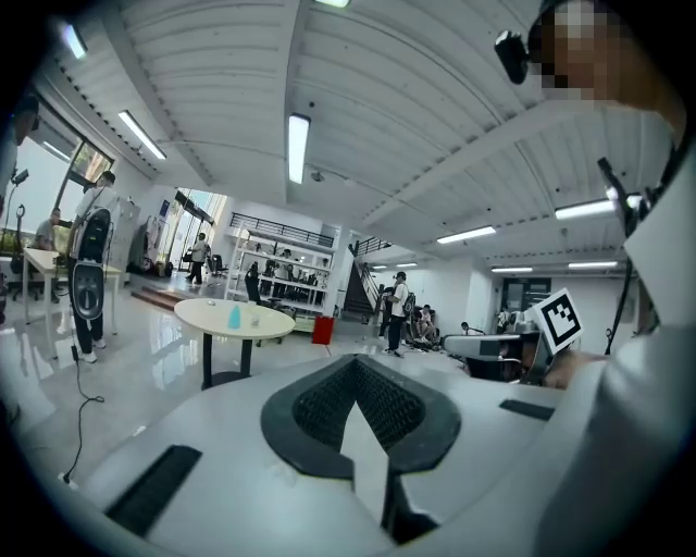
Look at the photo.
Query: Compute the norm of the vector from the point at (390,151) to the blue container @ (235,317). In m, please. Round it. Number only.
Result: 2.3
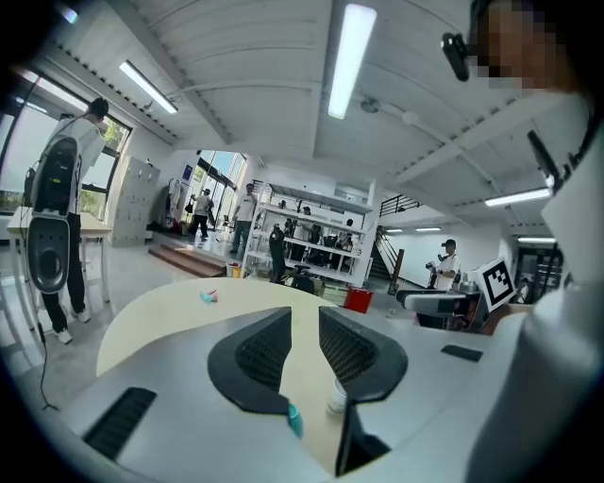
Query: Compute the norm of the vector from the point at (199,244) to the point at (228,120). In m, please. Round it. Number only.
Result: 3.0
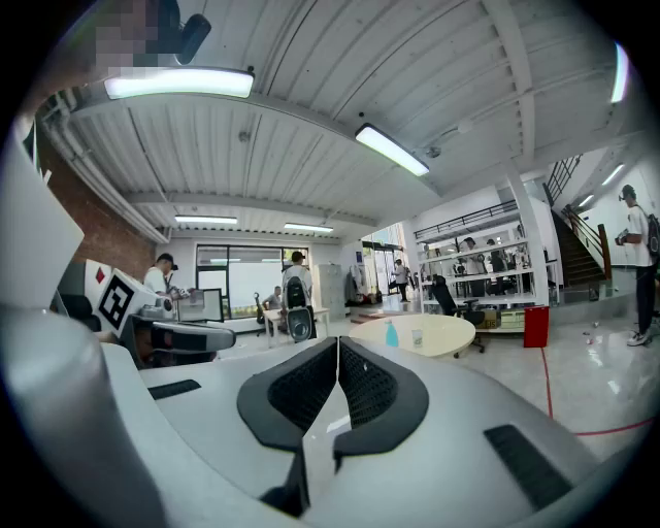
Query: Compute the norm of the vector from the point at (322,209) to the point at (399,156). In m, please. Round it. Number only.
Result: 2.2
